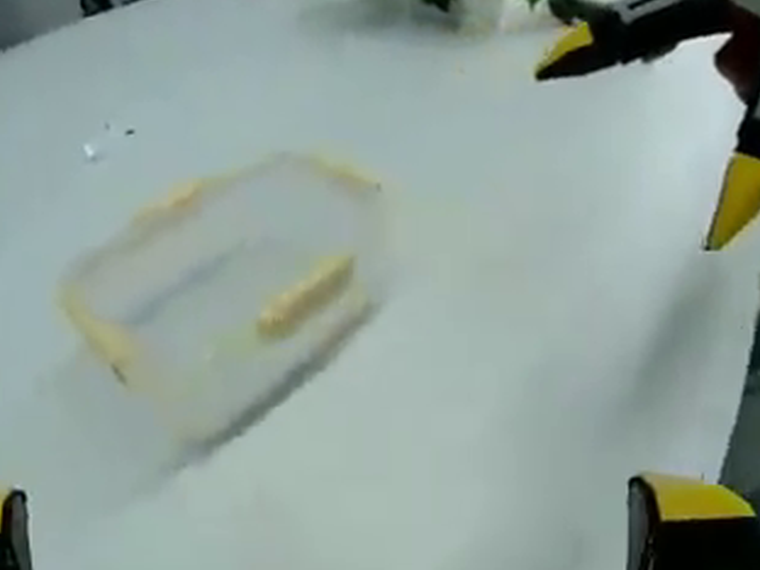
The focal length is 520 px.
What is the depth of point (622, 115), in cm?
55.3
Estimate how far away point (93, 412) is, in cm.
26.9
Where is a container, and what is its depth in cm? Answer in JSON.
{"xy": [242, 281], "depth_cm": 35.0}
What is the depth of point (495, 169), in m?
0.45
